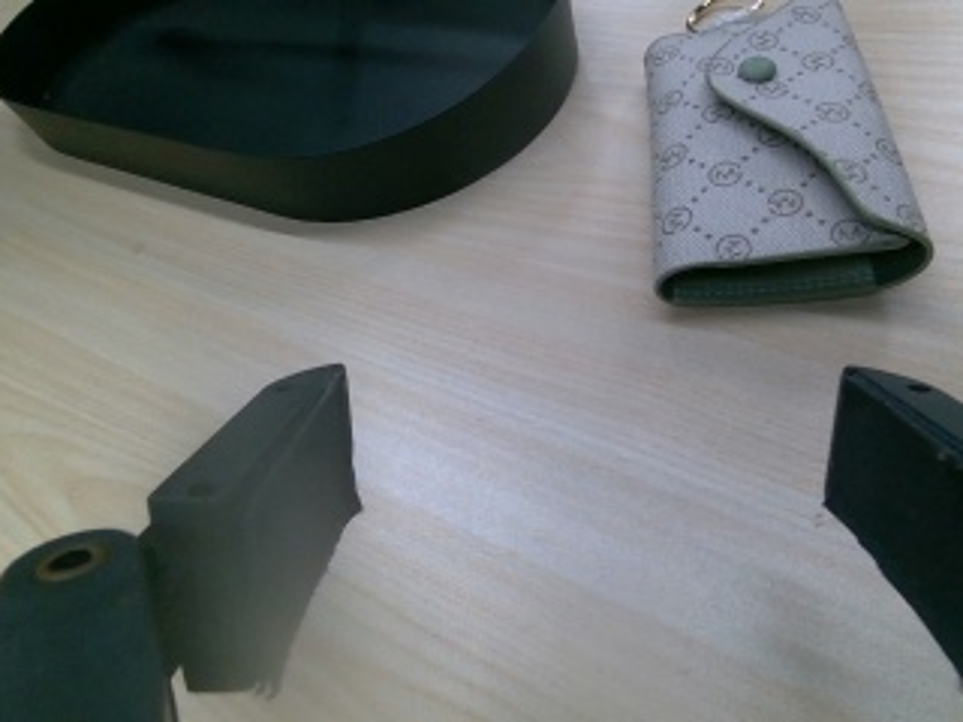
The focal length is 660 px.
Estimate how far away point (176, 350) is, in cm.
21.2
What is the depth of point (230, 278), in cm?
22.5
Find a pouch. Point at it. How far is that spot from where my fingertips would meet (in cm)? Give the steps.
Where the fingertips would meet: pixel (583, 398), depth ~ 11.2 cm
Pouch: pixel (774, 151), depth ~ 17.4 cm
Forward = object depth - fingertip depth = 17.4 - 11.2 = 6.2 cm
Right of the fingertips ~ 5.6 cm
Down from the fingertips ~ -6.2 cm
Total distance = sqrt(forward**2 + right**2 + down**2) = sqrt(6.2**2 + 5.6**2 + (-6.2)**2) = 10.4 cm
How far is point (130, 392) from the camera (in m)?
0.205
